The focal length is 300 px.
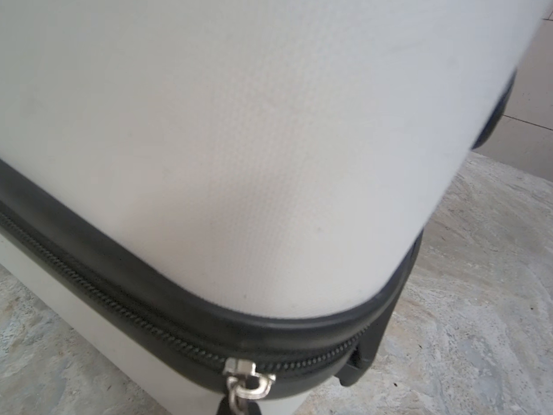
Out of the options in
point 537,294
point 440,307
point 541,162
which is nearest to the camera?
point 440,307

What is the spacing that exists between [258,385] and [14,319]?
0.202 meters

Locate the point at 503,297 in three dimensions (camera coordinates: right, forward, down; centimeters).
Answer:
(19.5, 28.7, 7.6)

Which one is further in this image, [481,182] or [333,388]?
[481,182]

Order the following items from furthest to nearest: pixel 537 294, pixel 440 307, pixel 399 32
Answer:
pixel 537 294
pixel 440 307
pixel 399 32

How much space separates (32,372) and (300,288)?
0.191 metres

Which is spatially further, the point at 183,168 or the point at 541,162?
the point at 541,162

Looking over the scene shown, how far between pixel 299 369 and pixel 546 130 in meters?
0.668

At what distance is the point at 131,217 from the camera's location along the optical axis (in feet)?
0.218

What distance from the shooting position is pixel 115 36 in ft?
0.169

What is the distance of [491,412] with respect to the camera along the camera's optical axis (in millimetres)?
197

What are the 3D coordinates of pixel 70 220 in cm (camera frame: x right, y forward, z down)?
(-5.7, 7.5, 0.3)

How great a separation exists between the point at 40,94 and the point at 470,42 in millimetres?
84

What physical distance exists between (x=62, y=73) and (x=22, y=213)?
4.8cm

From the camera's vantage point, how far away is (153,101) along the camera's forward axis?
0.053 meters

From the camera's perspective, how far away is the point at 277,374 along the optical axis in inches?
3.32

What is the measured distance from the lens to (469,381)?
0.695 feet

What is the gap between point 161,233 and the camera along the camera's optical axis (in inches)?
2.57

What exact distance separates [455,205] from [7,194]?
1.449 ft

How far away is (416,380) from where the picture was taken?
0.204 m

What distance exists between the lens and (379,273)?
0.079m

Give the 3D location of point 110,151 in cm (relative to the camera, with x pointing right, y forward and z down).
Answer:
(-3.6, 6.0, -1.1)
